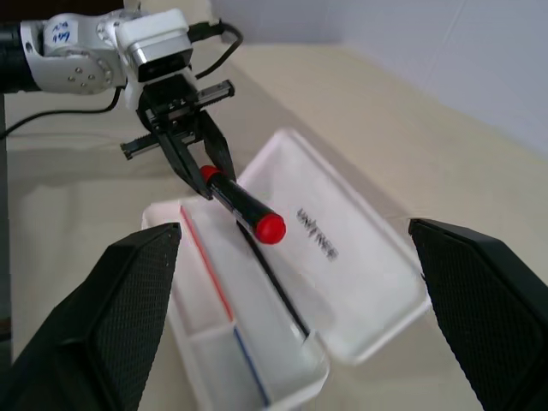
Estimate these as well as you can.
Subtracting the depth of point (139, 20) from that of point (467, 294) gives -16 centimetres.
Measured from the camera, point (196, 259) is 27 centimetres away.
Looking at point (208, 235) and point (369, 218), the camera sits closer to point (369, 218).
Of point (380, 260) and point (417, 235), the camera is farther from point (380, 260).
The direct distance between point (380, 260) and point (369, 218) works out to 3 centimetres.
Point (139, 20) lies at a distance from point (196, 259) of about 18 centimetres.
